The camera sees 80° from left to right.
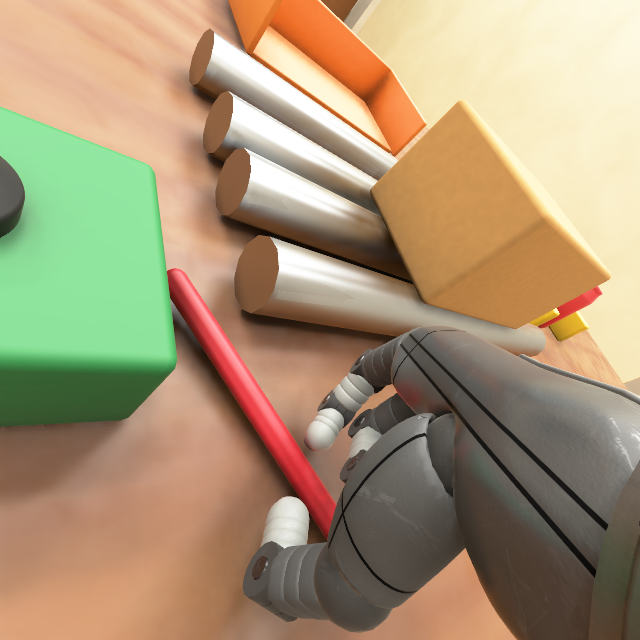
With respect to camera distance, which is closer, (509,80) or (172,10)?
(172,10)

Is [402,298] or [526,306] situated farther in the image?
[526,306]

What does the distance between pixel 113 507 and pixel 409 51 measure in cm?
386.8

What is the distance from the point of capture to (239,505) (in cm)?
13.1

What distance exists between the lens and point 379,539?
7.3cm

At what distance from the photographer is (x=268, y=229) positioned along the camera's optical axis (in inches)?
8.44

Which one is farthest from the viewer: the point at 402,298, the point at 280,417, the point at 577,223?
the point at 577,223

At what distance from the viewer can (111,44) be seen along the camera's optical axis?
22.5 cm

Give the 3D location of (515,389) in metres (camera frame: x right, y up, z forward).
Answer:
(0.034, -0.012, 0.066)

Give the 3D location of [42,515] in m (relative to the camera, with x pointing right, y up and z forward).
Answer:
(-0.070, -0.050, 0.097)

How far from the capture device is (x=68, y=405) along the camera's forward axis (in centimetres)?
9.8

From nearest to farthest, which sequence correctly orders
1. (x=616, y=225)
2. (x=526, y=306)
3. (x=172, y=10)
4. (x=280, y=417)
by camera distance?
1. (x=280, y=417)
2. (x=526, y=306)
3. (x=172, y=10)
4. (x=616, y=225)

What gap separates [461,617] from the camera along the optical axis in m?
0.169

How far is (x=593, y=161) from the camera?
2.085 meters

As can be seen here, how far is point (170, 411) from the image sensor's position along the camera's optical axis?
0.434 feet

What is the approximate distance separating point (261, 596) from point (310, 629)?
1.71 inches

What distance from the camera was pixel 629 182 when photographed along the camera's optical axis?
77.06 inches

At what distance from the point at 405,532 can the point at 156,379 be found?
69 millimetres

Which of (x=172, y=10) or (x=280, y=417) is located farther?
(x=172, y=10)

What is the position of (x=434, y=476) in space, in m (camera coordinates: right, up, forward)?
(0.021, -0.029, 0.070)

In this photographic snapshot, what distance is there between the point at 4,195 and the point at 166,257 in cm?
8.4

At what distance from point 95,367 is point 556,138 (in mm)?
2803

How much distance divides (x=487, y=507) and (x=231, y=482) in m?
0.099
